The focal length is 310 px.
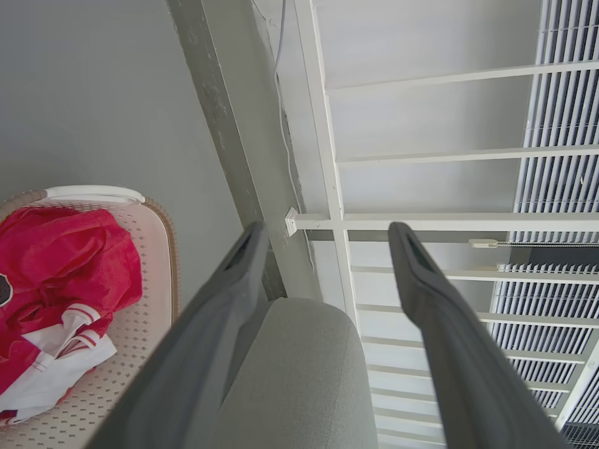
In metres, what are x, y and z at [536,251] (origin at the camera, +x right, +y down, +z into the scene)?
(0.743, 0.086, 0.902)

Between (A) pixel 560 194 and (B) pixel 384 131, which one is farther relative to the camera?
(B) pixel 384 131

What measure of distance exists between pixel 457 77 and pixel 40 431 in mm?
924

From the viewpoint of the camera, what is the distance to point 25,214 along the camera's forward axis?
344 mm

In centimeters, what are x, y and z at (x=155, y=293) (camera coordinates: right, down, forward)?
(-20.6, 9.8, 44.8)

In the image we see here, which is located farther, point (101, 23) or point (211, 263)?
point (211, 263)

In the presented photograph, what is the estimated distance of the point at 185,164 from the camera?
25.95 inches

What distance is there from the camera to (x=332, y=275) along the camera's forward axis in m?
1.363

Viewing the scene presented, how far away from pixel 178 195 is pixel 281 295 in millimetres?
505

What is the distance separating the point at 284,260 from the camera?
3.230 feet

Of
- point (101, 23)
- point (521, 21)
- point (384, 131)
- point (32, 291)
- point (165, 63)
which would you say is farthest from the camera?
point (384, 131)

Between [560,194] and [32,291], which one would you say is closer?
[32,291]

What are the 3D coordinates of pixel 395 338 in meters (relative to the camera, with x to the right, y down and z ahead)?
(0.392, 0.468, 1.237)

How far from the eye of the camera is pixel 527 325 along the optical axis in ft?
3.297

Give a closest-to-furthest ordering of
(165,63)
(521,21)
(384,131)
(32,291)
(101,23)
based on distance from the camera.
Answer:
(32,291), (101,23), (165,63), (521,21), (384,131)

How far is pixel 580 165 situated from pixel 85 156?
1050 millimetres

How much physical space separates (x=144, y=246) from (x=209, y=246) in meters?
0.298

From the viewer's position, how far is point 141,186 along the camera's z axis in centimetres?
55.5

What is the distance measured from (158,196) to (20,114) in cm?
24.2

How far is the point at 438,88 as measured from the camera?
872 mm

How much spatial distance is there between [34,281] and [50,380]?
0.115 metres

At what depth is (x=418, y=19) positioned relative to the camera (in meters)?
0.793

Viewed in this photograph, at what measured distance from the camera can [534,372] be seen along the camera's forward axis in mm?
1081
